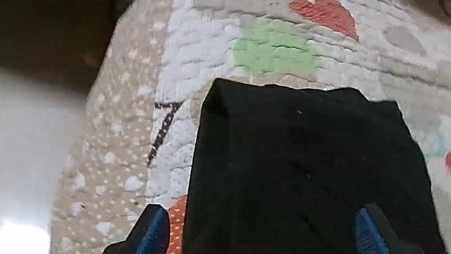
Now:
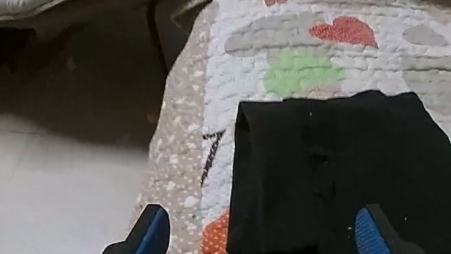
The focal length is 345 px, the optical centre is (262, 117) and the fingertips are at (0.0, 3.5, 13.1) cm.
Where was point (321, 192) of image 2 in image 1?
[300, 203]
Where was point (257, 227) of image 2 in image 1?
[230, 245]
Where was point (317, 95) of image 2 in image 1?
[291, 81]
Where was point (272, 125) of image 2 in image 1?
[256, 120]
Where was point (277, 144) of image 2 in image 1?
[260, 144]
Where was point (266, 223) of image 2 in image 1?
[240, 241]
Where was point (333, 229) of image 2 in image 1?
[309, 251]
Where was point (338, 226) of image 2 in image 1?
[314, 247]
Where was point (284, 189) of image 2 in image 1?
[262, 202]
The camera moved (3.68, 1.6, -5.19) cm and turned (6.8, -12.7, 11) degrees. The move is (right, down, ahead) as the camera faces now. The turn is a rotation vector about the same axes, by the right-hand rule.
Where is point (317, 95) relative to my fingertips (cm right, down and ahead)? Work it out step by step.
Same point in image 1: (291, 81)
Lens distortion: small
Without the rotation = (291, 81) rotated by (-6.8, 12.7, -11) degrees = (366, 109)
Parallax in x = 366 − 317 = 49 px
Pixels from centre = 366 − 262 = 104 px
Depth = (focal length × move right − pixels from centre × move ahead) ÷ parallax = (345 × 3.68 − 104 × (-5.19)) ÷ 49 = (1269.6 − (-539.76)) ÷ 49 = 1809.36 ÷ 49 = 36.9 cm
Right of the camera = (x − centre x) × depth ÷ focal length = (317 − 262) × 36.9 ÷ 345 = 5.9 cm
Down from the camera = (y − centre y) × depth ÷ focal length = (95 − 117) × 36.9 ÷ 345 = -2.4 cm
From the fingertips = (right, down, depth) − fingertips = (5.9, -2.4, 36.9) − (0.0, 3.5, 13.1) = (5.9, -5.9, 23.8) cm
If I closed now, would that point be between the fingertips? no
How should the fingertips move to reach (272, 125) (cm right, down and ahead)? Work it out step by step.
Same point in image 1: (256, 120)
Lens distortion: small
Without the rotation = (256, 120) rotated by (-6.8, 12.7, -11) degrees = (338, 155)
Parallax in x = 338 − 272 = 66 px
Pixels from centre = 338 − 262 = 76 px
Depth = (focal length × move right − pixels from centre × move ahead) ÷ parallax = (345 × 3.68 − 76 × (-5.19)) ÷ 66 = (1269.6 − (-394.44)) ÷ 66 = 1664.04 ÷ 66 = 25.2 cm
Right of the camera = (x − centre x) × depth ÷ focal length = (272 − 262) × 25.2 ÷ 345 = 0.7 cm
Down from the camera = (y − centre y) × depth ÷ focal length = (125 − 117) × 25.2 ÷ 345 = 0.6 cm
From the fingertips = (right, down, depth) − fingertips = (0.7, 0.6, 25.2) − (0.0, 3.5, 13.1) = (0.7, -2.9, 12.1) cm
If I closed now, would that point be between the fingertips? no
